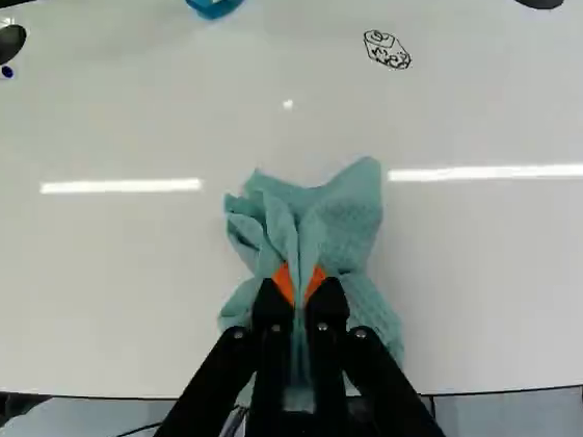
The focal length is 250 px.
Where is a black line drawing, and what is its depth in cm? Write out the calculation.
Location: (386, 49)
Opposite edges: (364, 39), (411, 61)
Span in the image = √((411 - 364)² + (61 - 39)²) = 52 px
True span ≈ 7.0 cm
Depth = focal length · true span / span in the image = 250 · 7.0 / 52 = 33.7 cm
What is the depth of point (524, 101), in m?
0.30
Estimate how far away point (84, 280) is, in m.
0.28
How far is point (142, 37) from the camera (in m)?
0.36
